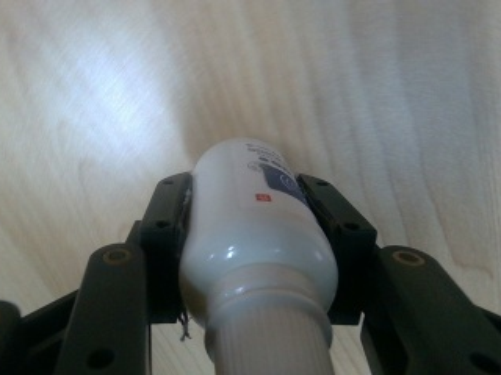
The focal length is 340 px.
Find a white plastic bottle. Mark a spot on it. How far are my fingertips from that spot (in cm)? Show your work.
Where the fingertips would meet: at (234, 207), depth ≈ 11.2 cm
White plastic bottle: at (257, 261), depth ≈ 6.6 cm
Forward = object depth - fingertip depth = 6.6 - 11.2 = -4.6 cm
Right of the fingertips ≈ 0.1 cm
Down from the fingertips ≈ 0.8 cm
Distance = sqrt(forward^2 + right^2 + down^2) = sqrt((-4.6)^2 + 0.1^2 + 0.8^2) = 4.7 cm
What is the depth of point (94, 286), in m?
0.06
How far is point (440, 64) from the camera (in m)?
0.11
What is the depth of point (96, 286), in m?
0.06
